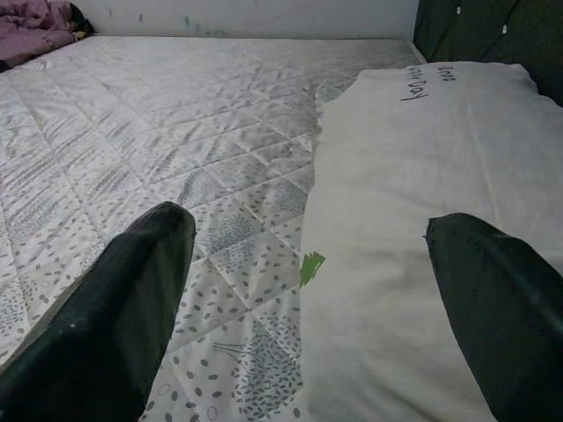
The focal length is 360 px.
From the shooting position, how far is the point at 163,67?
1.09 m

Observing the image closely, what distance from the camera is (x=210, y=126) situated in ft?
2.47

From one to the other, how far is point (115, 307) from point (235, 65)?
112.1 centimetres

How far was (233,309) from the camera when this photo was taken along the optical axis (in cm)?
39.1

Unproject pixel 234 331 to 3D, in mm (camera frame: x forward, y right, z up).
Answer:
(370, -48, -128)

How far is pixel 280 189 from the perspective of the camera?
572 millimetres

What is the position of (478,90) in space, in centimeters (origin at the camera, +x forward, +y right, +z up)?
(41.3, 22.9, 13.5)

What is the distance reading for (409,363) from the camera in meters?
0.24

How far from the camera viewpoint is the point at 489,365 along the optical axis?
7.6 centimetres

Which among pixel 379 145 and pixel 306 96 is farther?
pixel 306 96

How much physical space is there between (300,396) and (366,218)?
16.9 cm

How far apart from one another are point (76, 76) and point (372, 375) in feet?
3.72

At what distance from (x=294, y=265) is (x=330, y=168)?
128 millimetres

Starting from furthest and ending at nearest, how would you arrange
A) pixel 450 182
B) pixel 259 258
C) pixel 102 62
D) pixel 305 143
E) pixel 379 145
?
pixel 102 62 → pixel 305 143 → pixel 259 258 → pixel 379 145 → pixel 450 182

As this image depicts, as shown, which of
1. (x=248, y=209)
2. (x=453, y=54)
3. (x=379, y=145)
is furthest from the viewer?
(x=453, y=54)

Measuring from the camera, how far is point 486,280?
0.08 metres

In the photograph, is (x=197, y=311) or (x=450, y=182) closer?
(x=450, y=182)

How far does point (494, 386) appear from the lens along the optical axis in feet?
0.24

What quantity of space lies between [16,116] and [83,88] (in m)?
0.19

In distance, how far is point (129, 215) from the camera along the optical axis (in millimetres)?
520

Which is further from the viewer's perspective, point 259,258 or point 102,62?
point 102,62

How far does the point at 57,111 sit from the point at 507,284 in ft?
3.21

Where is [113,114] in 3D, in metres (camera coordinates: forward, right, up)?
(0.810, -0.381, 0.209)
